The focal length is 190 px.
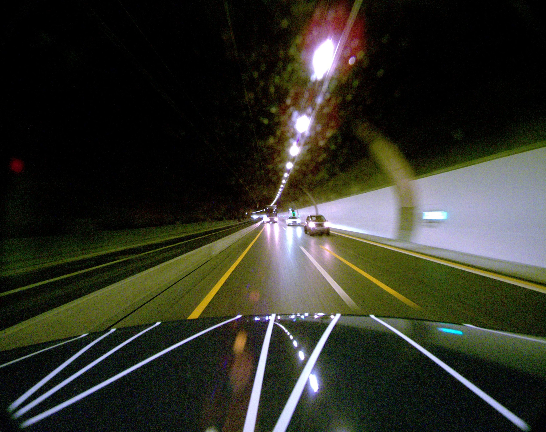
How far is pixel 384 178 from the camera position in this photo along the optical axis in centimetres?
1100

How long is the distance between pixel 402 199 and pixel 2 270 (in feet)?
54.5

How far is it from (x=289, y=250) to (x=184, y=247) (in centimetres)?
646

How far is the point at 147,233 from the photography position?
48.6 ft

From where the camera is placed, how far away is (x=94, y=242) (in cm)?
1033

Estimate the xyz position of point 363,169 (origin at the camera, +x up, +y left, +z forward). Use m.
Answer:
(3.12, -5.76, 12.29)

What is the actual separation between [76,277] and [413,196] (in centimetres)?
1367

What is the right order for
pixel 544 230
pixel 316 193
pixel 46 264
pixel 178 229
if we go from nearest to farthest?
pixel 544 230 < pixel 46 264 < pixel 178 229 < pixel 316 193

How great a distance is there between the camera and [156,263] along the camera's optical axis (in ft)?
23.7

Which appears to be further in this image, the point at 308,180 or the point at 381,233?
the point at 308,180

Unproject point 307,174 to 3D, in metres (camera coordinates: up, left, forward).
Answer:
(5.06, -3.86, 22.11)

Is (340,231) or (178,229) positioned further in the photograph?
(178,229)

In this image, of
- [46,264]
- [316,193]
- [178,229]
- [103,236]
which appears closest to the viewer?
[46,264]

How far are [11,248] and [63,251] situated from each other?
172cm

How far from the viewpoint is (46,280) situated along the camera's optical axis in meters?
5.70

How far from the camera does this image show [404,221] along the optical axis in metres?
10.1

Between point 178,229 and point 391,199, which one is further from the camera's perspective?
point 178,229

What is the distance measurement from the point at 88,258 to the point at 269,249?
26.8 ft

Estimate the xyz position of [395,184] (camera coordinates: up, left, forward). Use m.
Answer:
(1.84, -6.54, 10.35)

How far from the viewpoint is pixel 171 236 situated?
54.8 ft

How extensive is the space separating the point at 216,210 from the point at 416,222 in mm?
29492

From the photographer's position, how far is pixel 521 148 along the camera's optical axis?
5.01 metres

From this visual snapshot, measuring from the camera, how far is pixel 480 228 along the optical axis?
6.38 metres
